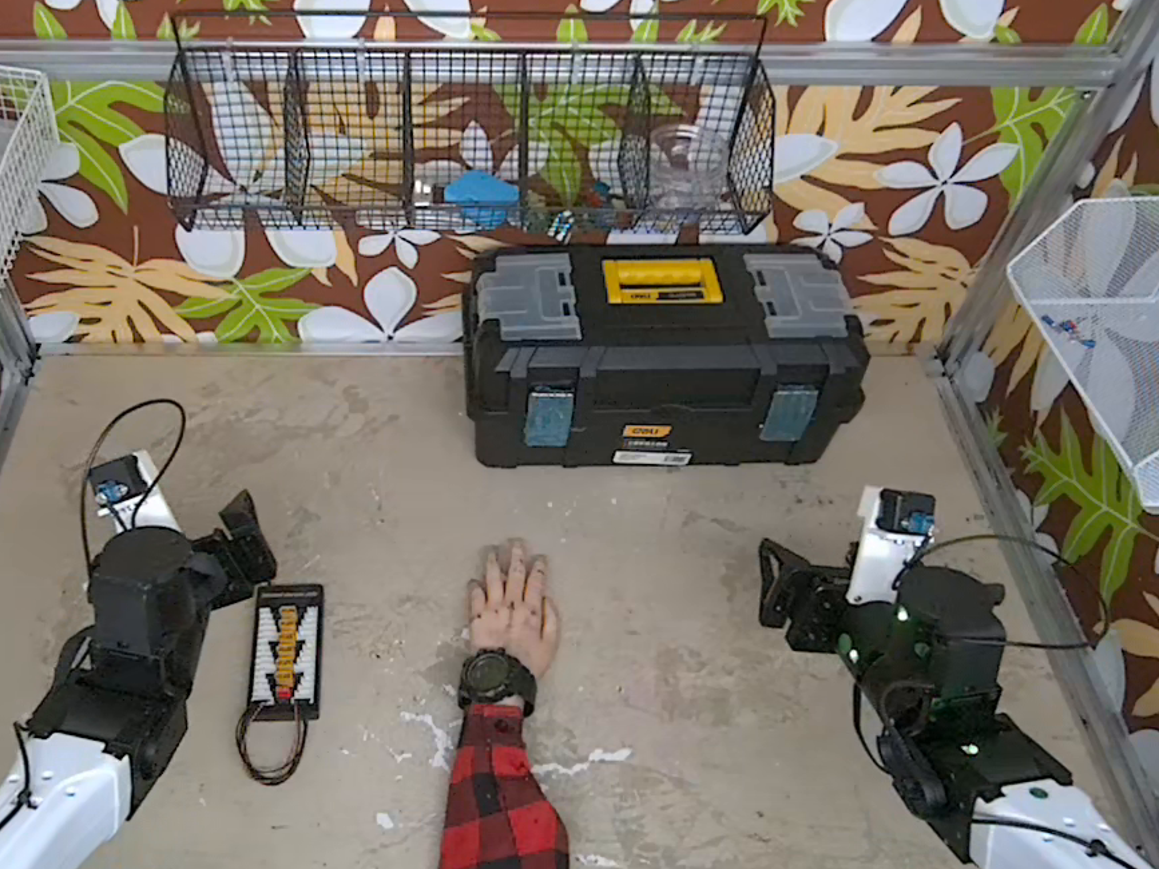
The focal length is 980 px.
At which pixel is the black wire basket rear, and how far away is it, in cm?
(374, 119), 100.5 cm
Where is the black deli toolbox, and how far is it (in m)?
(576, 356), 0.987 m
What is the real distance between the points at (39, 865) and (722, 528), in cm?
76.6
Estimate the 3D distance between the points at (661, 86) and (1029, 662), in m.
0.675
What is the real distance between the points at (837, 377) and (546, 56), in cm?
43.1
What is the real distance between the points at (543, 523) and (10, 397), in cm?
70.1
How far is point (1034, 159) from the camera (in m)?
1.059
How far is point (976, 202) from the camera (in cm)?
109.8
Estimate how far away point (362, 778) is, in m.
0.898
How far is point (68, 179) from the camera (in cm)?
108.0
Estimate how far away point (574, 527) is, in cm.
106.9
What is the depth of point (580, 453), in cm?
108.2
